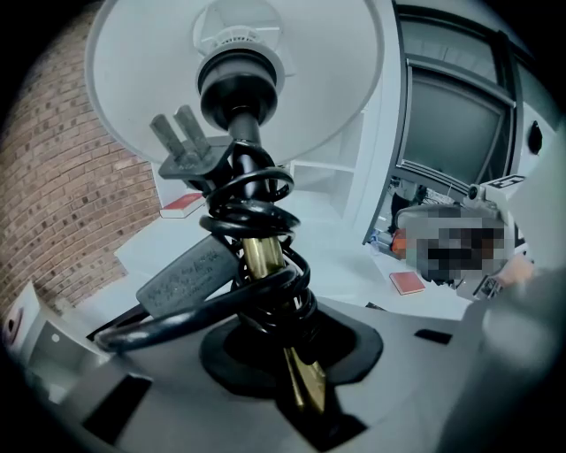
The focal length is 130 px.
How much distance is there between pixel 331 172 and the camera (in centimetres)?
75.9

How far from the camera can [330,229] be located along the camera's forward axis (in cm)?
55.2

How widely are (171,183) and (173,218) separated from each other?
0.750 feet

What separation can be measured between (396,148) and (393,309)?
997mm

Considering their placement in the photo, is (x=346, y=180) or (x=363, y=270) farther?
(x=346, y=180)

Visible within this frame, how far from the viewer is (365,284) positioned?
320 mm

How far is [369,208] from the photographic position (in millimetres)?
698

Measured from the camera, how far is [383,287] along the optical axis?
0.33 m

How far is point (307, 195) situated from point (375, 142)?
479 mm

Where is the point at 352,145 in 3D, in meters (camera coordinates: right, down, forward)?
(0.298, -0.365, 0.497)

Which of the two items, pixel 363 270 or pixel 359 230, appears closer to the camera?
pixel 363 270

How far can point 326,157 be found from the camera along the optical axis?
681mm

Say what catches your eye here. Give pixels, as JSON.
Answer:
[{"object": "grey tag", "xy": [181, 278]}, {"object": "coiled cord", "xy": [257, 191]}]

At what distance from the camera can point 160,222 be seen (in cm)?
52.9

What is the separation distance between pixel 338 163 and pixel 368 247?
2.371 ft

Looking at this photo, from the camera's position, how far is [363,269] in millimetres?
366

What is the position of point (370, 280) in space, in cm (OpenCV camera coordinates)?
(24.6, 15.1, 32.8)
